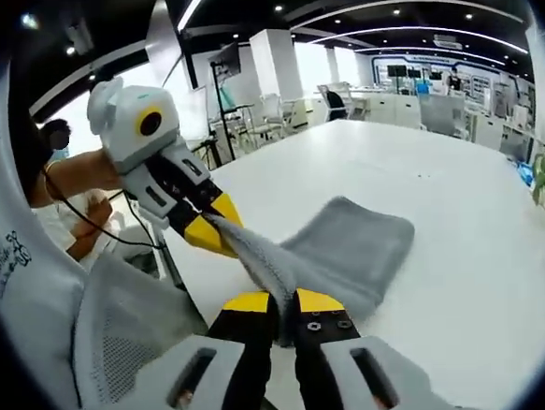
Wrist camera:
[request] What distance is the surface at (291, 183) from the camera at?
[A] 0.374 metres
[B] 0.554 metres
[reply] B
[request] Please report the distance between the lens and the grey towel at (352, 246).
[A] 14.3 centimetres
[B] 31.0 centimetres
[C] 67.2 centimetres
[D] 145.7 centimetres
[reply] B
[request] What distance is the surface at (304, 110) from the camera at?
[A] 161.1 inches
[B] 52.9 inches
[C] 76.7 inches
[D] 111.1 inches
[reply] A
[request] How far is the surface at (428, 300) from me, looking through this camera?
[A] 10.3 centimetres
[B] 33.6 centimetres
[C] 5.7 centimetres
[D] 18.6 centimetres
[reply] D
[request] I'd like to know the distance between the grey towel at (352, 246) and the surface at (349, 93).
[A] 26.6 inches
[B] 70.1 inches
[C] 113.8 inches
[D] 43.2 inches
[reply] C
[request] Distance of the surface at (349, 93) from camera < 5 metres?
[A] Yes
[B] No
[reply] A
